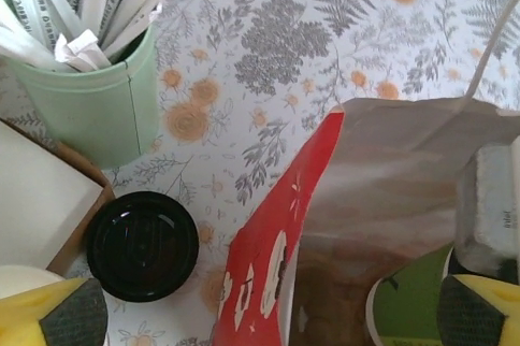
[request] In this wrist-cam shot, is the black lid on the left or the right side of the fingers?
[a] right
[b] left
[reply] [b]
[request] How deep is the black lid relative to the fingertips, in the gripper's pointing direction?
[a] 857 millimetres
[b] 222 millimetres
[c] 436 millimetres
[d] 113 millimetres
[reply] [b]
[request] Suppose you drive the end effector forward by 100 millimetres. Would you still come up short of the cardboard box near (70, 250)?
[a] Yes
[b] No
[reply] [a]
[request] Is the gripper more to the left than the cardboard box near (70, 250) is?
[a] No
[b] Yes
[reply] [a]
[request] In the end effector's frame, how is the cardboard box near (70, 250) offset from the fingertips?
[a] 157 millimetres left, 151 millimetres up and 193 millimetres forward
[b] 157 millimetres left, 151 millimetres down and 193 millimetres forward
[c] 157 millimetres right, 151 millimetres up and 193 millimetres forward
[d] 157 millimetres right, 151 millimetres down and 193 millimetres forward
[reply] [b]
